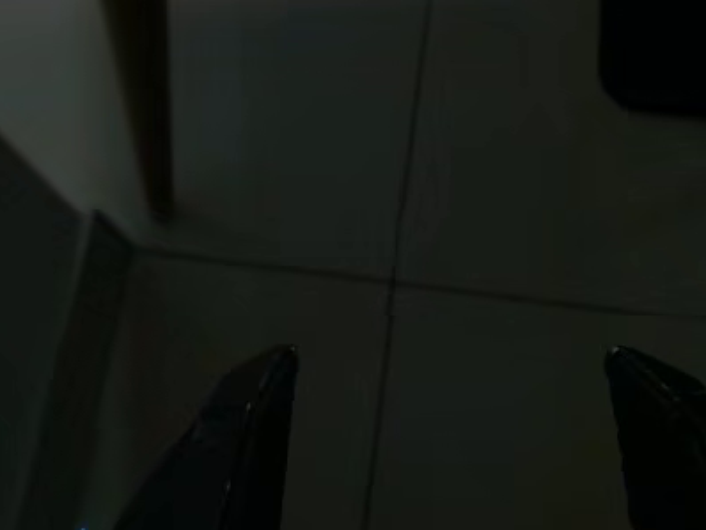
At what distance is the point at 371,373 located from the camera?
28.01 inches

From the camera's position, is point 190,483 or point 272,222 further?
point 272,222

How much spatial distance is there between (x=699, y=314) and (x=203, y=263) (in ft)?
1.741

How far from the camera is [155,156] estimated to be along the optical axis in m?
0.712

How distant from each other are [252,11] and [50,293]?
409 mm

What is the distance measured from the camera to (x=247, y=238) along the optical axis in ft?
2.506

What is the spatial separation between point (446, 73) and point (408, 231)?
0.198 meters

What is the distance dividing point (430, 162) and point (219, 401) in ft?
2.353

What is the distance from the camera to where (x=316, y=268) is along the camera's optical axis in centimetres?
75.1

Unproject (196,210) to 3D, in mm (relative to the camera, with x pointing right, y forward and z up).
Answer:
(-166, 774, 58)

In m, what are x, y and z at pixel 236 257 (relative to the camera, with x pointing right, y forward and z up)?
(-0.121, 0.757, 0.007)

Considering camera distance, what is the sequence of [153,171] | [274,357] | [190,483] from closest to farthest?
1. [190,483]
2. [274,357]
3. [153,171]

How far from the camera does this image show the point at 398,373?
2.330 feet

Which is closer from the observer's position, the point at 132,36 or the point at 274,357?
the point at 274,357

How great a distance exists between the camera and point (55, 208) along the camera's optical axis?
64.6 cm

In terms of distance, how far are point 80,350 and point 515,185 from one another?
47.8 cm

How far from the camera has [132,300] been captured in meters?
0.741

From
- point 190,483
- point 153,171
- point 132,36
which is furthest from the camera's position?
point 153,171

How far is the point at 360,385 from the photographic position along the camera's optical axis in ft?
2.321

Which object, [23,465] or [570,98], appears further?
[570,98]

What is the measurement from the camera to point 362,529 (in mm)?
660

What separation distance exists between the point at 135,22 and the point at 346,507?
0.455 metres

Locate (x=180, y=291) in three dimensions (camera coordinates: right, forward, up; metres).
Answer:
(-0.177, 0.745, -0.028)
